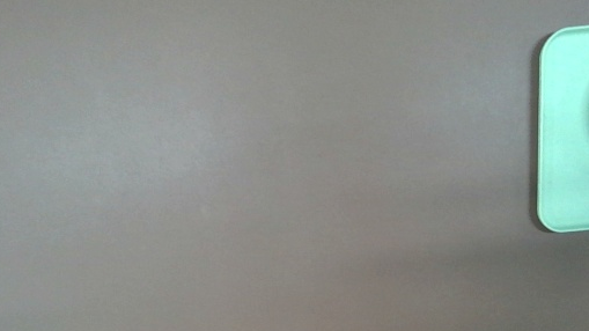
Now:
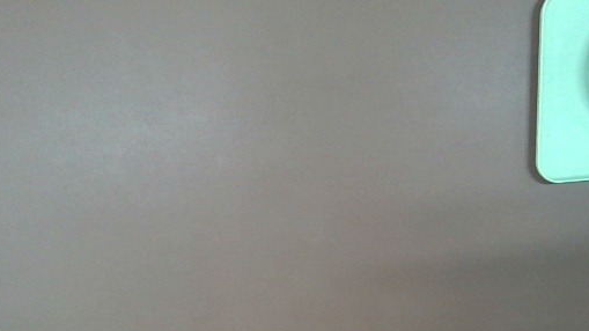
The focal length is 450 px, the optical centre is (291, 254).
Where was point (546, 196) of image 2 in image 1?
[549, 245]
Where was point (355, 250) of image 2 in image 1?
[348, 303]
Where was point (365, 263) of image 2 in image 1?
[358, 316]
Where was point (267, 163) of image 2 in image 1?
[254, 214]
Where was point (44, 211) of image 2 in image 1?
[22, 264]
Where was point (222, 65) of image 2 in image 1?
[206, 113]
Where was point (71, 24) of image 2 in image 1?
[47, 73]
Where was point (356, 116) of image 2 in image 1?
[347, 164]
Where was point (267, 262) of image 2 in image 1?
[255, 315]
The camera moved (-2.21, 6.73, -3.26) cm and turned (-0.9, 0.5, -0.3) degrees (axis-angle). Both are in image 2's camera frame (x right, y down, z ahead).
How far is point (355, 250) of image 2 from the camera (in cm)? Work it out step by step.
In image 1: (348, 303)
Lens distortion: small
Corrected for the turn = (348, 303) rotated by (0.9, -0.5, 0.3) degrees = (344, 296)
Shift in y = 296 − 250 = 46 px
Pixels from centre = 296 − 254 = 42 px
Depth = (focal length × move down − pixels from centre × move ahead) / shift = (450 × 6.73 − 42 × (-3.26)) / 46 = (3028.5 − (-136.92)) / 46 = 3165.42 / 46 = 68.8 cm
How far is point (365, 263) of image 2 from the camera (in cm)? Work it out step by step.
In image 1: (358, 316)
Lens distortion: small
Corrected for the turn = (358, 316) rotated by (0.9, -0.5, 0.3) degrees = (354, 309)
Shift in y = 309 − 263 = 46 px
Pixels from centre = 309 − 254 = 55 px
Depth = (focal length × move down − pixels from centre × move ahead) / shift = (450 × 6.73 − 55 × (-3.26)) / 46 = (3028.5 − (-179.3)) / 46 = 3207.8 / 46 = 69.7 cm
